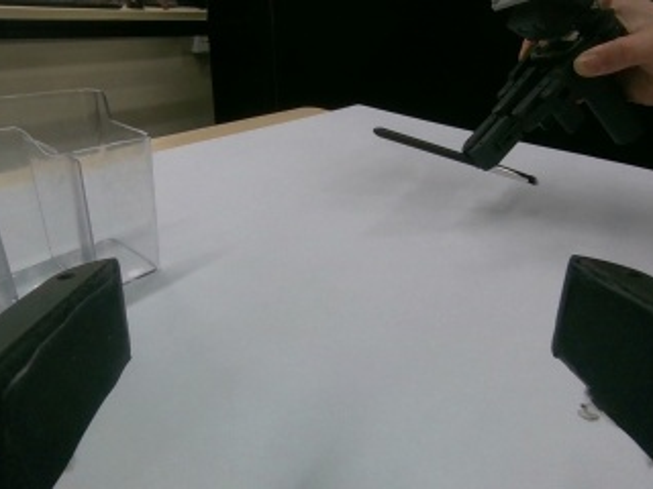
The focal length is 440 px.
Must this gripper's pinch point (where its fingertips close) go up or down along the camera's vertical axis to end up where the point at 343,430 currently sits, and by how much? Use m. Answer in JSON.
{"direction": "down", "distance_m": 0.073}

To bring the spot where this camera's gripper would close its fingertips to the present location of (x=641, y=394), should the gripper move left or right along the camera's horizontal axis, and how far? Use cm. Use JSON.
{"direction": "right", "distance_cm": 4.6}

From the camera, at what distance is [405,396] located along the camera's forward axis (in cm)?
21.2

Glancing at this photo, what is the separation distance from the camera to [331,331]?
24.7 centimetres

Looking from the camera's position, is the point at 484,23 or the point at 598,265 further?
the point at 484,23

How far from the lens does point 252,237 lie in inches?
12.84

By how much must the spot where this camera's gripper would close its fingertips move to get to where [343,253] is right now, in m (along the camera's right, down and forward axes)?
(0.010, -0.001, 0.206)

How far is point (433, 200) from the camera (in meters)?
0.425

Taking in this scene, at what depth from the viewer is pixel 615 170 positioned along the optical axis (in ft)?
1.862

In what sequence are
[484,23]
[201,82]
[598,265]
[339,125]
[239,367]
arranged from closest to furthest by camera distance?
1. [598,265]
2. [239,367]
3. [339,125]
4. [484,23]
5. [201,82]

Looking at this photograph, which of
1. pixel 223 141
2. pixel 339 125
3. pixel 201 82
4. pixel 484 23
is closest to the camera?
pixel 223 141

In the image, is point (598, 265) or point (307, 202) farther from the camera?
point (307, 202)

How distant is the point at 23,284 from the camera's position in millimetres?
202

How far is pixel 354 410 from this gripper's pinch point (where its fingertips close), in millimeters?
110

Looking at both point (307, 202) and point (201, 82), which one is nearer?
point (307, 202)

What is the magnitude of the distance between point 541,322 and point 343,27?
1.384m

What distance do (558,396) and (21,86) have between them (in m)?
1.622

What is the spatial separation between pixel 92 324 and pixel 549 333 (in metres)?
0.264

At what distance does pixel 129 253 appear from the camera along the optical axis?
25.0cm

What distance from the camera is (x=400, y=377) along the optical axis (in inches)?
8.74

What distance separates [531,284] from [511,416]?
0.434 feet

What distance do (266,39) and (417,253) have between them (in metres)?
1.427

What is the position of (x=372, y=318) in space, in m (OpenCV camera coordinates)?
(0.026, 0.043, 0.260)

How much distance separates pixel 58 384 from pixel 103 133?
0.231 metres

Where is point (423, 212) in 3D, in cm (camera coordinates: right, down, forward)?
(8.5, -2.8, 39.9)

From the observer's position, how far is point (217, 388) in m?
0.201

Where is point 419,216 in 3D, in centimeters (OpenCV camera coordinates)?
(7.9, -2.4, 38.9)
